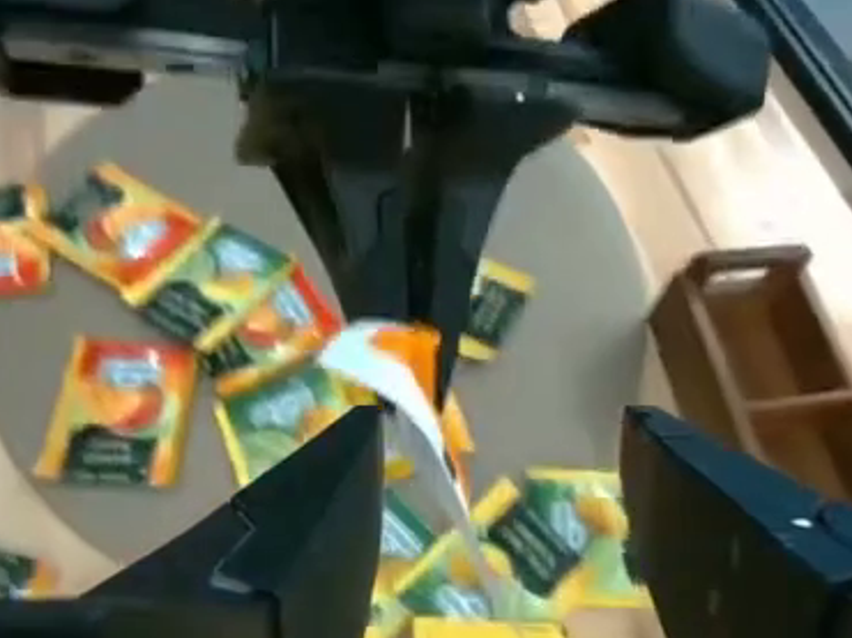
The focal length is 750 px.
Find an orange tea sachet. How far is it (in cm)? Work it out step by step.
Position in the image: (116, 434)
Opposite edges: (105, 482), (128, 342)
Size in pixels = √((128 − 105)² + (482 − 342)²) = 142 px
True size ≈ 7.5 cm
Depth = focal length × true size / size in pixels = 750 × 7.5 / 142 = 39.6 cm
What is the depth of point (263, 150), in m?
0.18
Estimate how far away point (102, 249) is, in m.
0.42
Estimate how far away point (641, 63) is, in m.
0.19
